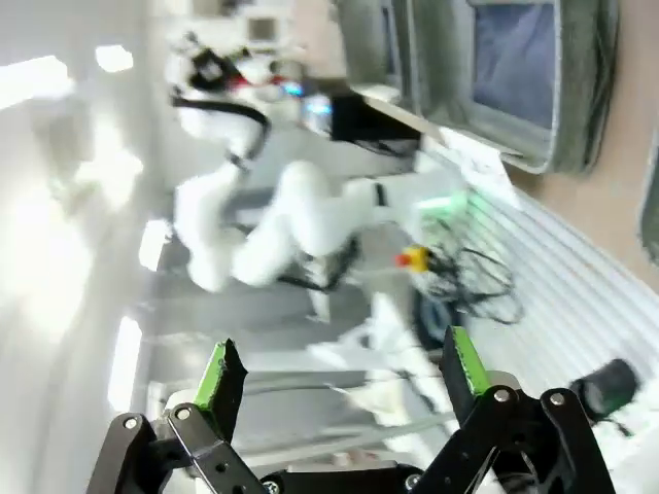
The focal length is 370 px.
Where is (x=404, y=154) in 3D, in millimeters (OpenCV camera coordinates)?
(415, -585, 2144)

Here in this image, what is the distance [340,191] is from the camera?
0.852 m

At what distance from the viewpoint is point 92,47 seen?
8.713 feet

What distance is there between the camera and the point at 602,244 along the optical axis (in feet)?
1.101

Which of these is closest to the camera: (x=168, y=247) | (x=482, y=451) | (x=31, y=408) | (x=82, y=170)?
(x=482, y=451)

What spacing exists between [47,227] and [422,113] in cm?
244.9

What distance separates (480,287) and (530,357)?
8.29 inches

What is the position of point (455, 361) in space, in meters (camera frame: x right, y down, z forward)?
(0.041, 0.037, 0.119)

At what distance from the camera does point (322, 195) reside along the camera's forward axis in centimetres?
81.6

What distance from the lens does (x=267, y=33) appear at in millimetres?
4923

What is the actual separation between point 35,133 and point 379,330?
2.408m

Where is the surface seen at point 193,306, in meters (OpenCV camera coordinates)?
(-1.503, 0.561, 3.770)

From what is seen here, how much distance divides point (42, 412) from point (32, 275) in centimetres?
79.9

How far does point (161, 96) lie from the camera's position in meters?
4.907

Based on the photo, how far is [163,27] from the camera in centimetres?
445.8

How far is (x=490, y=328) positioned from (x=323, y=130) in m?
1.334

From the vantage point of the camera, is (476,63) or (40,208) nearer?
(476,63)

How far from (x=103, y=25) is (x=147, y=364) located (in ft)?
11.509

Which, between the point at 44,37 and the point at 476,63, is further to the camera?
the point at 44,37

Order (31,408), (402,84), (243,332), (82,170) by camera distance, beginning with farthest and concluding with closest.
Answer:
(243,332) → (82,170) → (31,408) → (402,84)

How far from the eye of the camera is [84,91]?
101.15 inches

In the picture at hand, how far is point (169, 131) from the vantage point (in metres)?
5.162

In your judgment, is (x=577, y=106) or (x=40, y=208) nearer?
(x=577, y=106)
